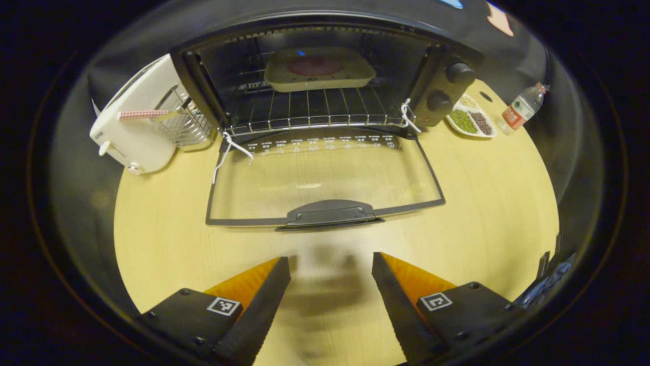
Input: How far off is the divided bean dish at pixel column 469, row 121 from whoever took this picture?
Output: 10.4 inches
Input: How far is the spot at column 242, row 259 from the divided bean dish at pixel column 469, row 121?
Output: 18.3 inches
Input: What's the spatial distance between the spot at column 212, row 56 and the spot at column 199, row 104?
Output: 2.8 inches
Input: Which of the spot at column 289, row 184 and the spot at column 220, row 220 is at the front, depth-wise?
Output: the spot at column 220, row 220
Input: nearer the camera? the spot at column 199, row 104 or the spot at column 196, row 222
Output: the spot at column 199, row 104
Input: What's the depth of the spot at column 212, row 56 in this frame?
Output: 4.8 inches
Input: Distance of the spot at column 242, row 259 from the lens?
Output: 7.1 inches
